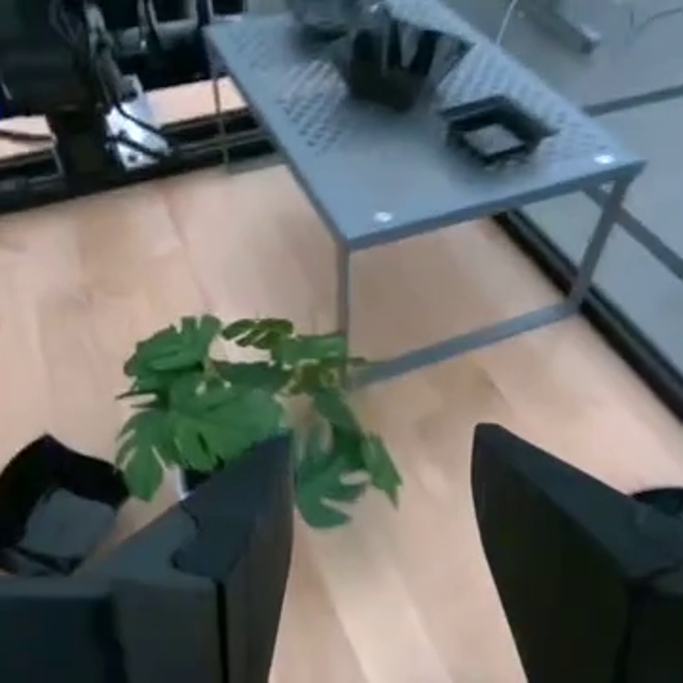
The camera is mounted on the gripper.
### The green plant is on the left or the right of the end effector?
A. right
B. left
B

### Is the green plant still farther away than 100 mm along the line the tool tip is pointing?
A. Yes
B. No
A

